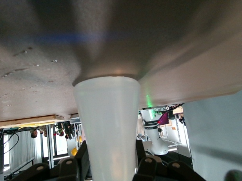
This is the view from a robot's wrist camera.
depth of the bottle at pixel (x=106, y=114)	0.12 m
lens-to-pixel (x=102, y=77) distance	0.13 m
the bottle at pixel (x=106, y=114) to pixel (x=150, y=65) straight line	0.05 m
